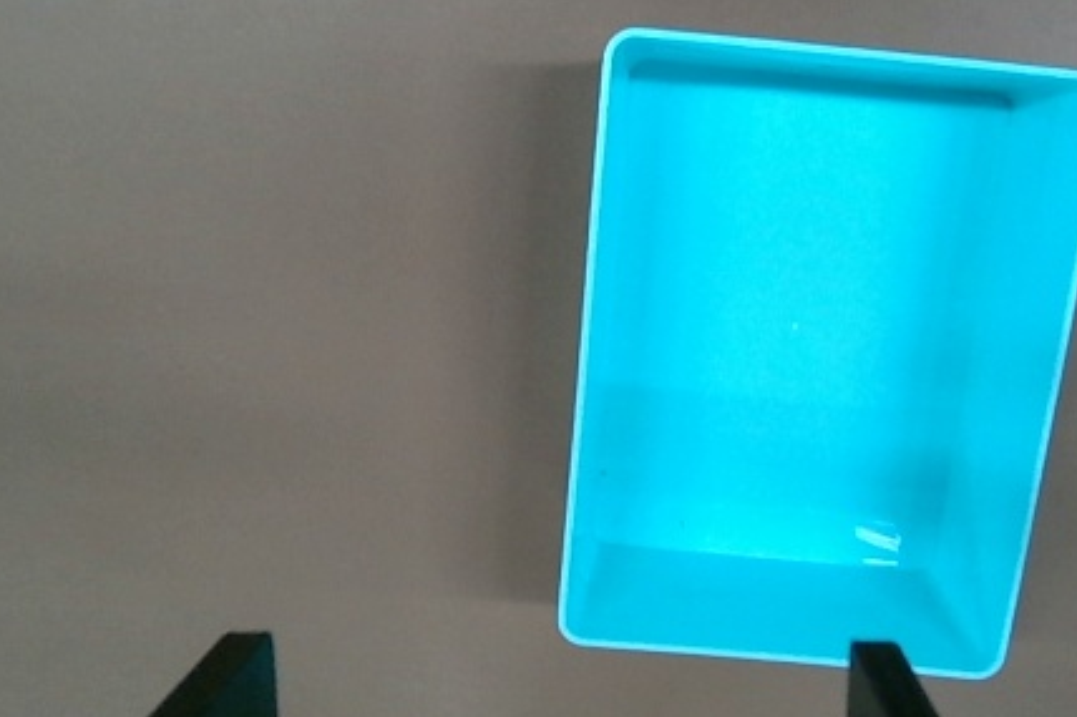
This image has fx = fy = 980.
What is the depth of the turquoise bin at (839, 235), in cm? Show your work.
Actual span ≈ 24.0 cm
Edge pixels: (583, 334), (1059, 373)
Span in the image = √((1059 − 583)² + (373 − 334)²) = 478 px
Depth = focal length × actual span / span in the image = 980 × 24.0 / 478 = 49.2 cm
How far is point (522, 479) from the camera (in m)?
0.57
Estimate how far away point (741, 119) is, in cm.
52.7
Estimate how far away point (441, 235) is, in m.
0.54
